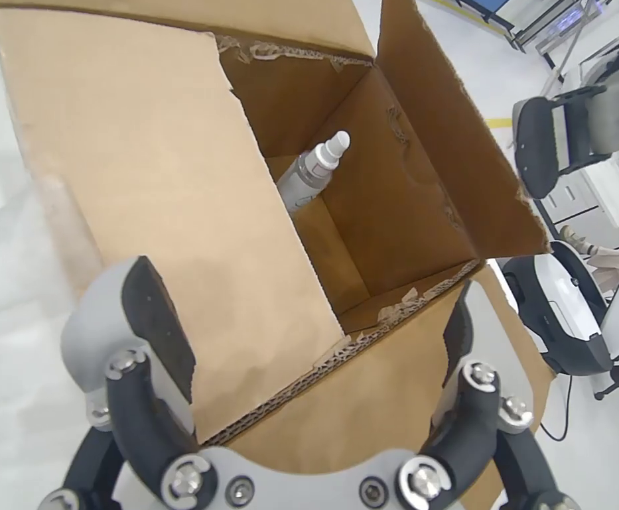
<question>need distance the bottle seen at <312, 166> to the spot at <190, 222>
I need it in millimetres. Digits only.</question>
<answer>157</answer>
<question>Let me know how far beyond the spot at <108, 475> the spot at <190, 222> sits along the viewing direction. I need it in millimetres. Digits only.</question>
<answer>85</answer>
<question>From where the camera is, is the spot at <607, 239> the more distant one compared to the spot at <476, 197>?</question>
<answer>Yes.</answer>
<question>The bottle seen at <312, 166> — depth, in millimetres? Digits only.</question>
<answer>286</answer>
